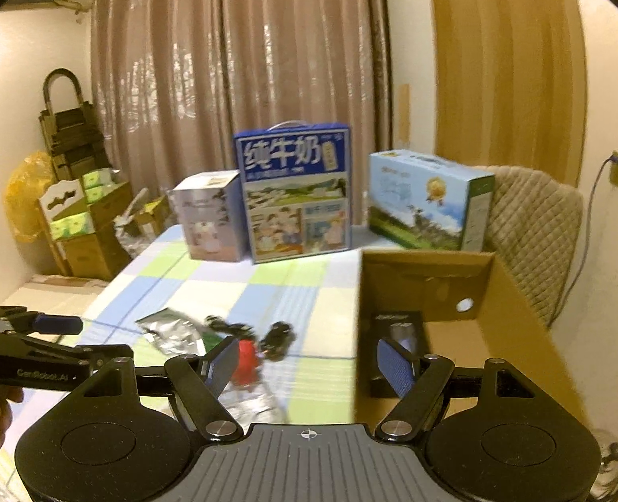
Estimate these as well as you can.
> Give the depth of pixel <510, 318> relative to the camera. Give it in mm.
325 mm
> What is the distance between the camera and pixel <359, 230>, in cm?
76.9 cm
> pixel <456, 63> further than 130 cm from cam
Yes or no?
no
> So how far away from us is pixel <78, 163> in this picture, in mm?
1437 mm
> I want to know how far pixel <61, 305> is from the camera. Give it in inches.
38.2 in
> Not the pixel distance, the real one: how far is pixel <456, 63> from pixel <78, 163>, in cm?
202.2 cm
